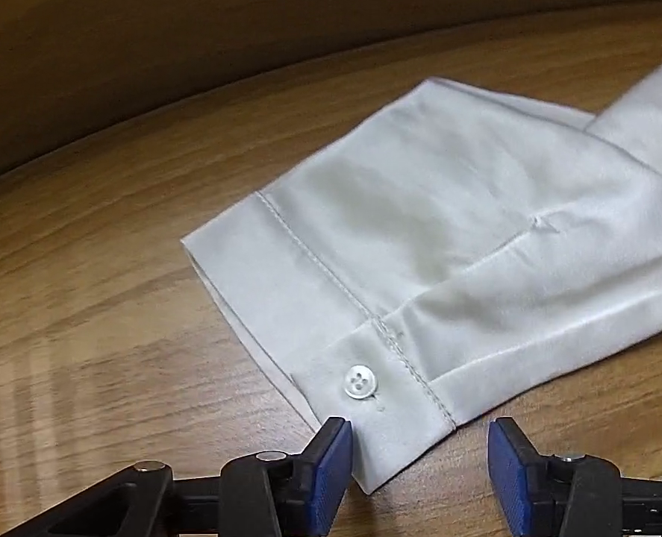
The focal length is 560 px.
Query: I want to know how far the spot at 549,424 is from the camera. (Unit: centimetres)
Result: 15.4
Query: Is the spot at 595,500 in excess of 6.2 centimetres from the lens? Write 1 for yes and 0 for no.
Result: 1
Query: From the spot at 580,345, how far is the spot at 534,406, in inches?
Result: 0.9
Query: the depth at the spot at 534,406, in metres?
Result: 0.157
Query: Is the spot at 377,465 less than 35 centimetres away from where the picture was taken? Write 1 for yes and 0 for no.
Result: 1
